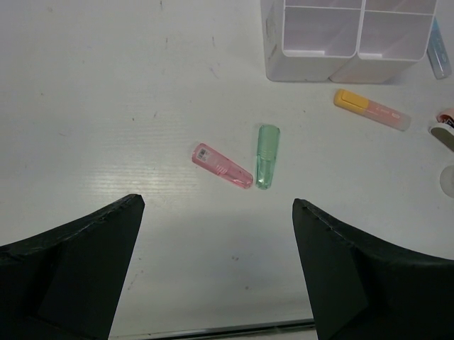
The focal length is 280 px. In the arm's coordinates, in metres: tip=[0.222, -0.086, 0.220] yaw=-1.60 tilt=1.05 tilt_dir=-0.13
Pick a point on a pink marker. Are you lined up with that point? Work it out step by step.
Pink marker: at (222, 165)
Where the gripper would land if lowered vertically: (195, 211)
Offset right in the image ≈ 0.032 m
Offset up in the image ≈ 0.058 m
Image right, in the arm's axes = (cos(yaw), sin(yaw)) = (cos(-1.60), sin(-1.60)) = (-0.029, -1.000)
Image up, in the arm's axes = (-sin(yaw), cos(yaw)) = (1.000, -0.029)
Move = offset right × image right + offset up × image up = 0.032 × (-0.029, -1.000) + 0.058 × (1.000, -0.029) = (0.057, -0.034) m
Goal = tip + move = (0.222, -0.086) + (0.057, -0.034) = (0.279, -0.120) m
Distance to move = √(0.057² + (-0.034)²) = 0.066 m
Lined up (within 0.02 m)? 0.066 ≥ 0.02, so no
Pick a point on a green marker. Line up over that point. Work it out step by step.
Green marker: at (267, 156)
Where the gripper would land if lowered vertically: (195, 211)
Offset right in the image ≈ 0.092 m
Offset up in the image ≈ 0.073 m
Image right, in the arm's axes = (cos(yaw), sin(yaw)) = (cos(-1.60), sin(-1.60)) = (-0.029, -1.000)
Image up, in the arm's axes = (-sin(yaw), cos(yaw)) = (1.000, -0.029)
Move = offset right × image right + offset up × image up = 0.092 × (-0.029, -1.000) + 0.073 × (1.000, -0.029) = (0.070, -0.094) m
Goal = tip + move = (0.222, -0.086) + (0.070, -0.094) = (0.292, -0.180) m
Distance to move = √(0.070² + (-0.094)²) = 0.117 m
Lined up before the move (within 0.02 m)? 0.117 ≥ 0.02, so no
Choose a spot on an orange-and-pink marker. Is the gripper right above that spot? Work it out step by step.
Orange-and-pink marker: at (372, 110)
Where the gripper would land if lowered vertically: (195, 211)
Offset right in the image ≈ 0.244 m
Offset up in the image ≈ 0.144 m
Image right, in the arm's axes = (cos(yaw), sin(yaw)) = (cos(-1.60), sin(-1.60)) = (-0.029, -1.000)
Image up, in the arm's axes = (-sin(yaw), cos(yaw)) = (1.000, -0.029)
Move = offset right × image right + offset up × image up = 0.244 × (-0.029, -1.000) + 0.144 × (1.000, -0.029) = (0.137, -0.248) m
Goal = tip + move = (0.222, -0.086) + (0.137, -0.248) = (0.359, -0.334) m
Distance to move = √(0.137² + (-0.248)²) = 0.283 m
Lined up (within 0.02 m)? 0.283 ≥ 0.02, so no
